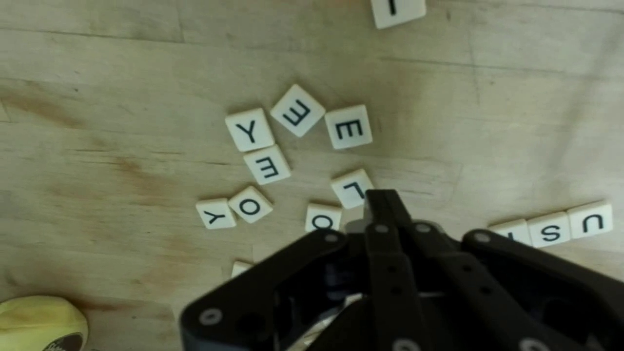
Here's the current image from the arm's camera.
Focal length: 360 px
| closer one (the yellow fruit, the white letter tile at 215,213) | the white letter tile |
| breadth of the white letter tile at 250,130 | 2cm |
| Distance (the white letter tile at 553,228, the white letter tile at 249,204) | 16cm |
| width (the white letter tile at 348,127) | 2cm |
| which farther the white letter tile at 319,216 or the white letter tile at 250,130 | the white letter tile at 319,216 |
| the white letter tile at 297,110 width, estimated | 2cm |
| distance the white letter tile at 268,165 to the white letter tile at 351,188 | 4cm |
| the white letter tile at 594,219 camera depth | 18cm |
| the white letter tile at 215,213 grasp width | 2cm |
